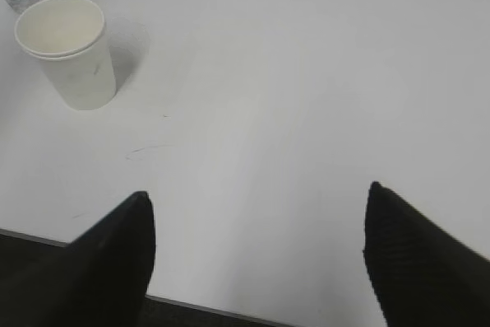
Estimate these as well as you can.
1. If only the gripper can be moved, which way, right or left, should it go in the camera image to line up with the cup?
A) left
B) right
A) left
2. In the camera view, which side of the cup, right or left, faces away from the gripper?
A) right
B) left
B) left
